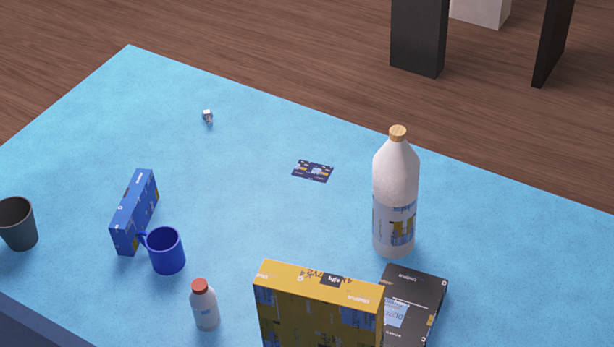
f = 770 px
When you look at this photo, can you tell me which of the two, the bottle at (394, 196) or the card at (312, 171), is positioned farther away from the camera that took it?
Answer:
the card
Could you figure out which of the bolt at (208, 117) and the box at (134, 212) is farther away?
Answer:
the bolt
Is it the surface at (334, 327) or the surface at (371, 147) that's farther from the camera?
Answer:
the surface at (371, 147)
What is the distance between the camera and the surface at (382, 248)? I need it in metres.
Answer:
~1.55 meters
What depth would a depth sensor at the camera report for the surface at (192, 28)? I need it in metres.
Answer:
~3.31 meters
Tell me whether the surface at (67, 345) is closer to the camera than the surface at (540, 1). Return a boolean.
Answer:
true
In this picture, how far from the camera is the surface at (515, 183)? I need it in metres.
Answer:
~1.69 meters
